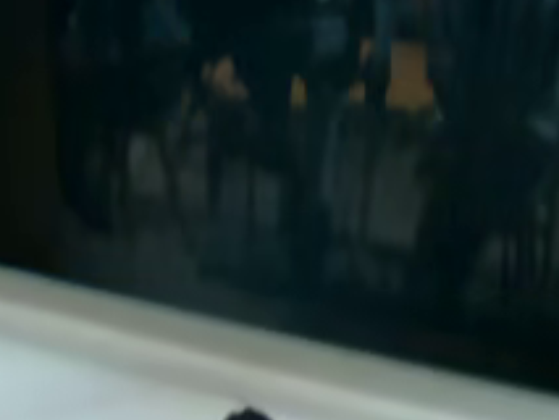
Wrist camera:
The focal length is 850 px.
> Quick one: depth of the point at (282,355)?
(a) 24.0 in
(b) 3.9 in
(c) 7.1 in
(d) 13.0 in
(a) 24.0 in
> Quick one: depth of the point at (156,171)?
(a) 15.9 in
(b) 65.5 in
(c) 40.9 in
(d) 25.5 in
(d) 25.5 in
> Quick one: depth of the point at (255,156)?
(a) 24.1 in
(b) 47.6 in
(a) 24.1 in
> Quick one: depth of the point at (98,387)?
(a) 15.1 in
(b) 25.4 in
(b) 25.4 in
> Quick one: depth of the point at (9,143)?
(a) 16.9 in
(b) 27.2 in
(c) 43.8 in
(b) 27.2 in
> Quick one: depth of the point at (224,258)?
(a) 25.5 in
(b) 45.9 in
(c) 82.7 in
(a) 25.5 in
